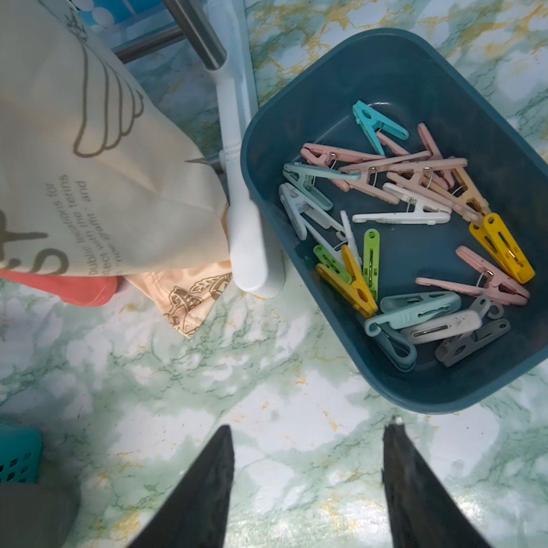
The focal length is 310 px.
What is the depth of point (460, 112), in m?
0.22
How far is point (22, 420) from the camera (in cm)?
31.2
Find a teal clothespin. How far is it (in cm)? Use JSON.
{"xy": [371, 120], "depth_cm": 26.7}
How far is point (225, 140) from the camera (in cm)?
26.6
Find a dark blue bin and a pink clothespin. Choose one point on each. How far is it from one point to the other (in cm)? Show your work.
Dark blue bin: pixel (384, 67), depth ≈ 26.2 cm
Pink clothespin: pixel (503, 290), depth ≈ 23.3 cm
Offset in the image plane ≈ 19.4 cm
Depth offset = 26.2 - 23.3 = 2.9 cm
Total distance = sqrt(offset in the image plane^2 + depth offset^2) = sqrt(19.4^2 + 2.9^2) = 19.6 cm
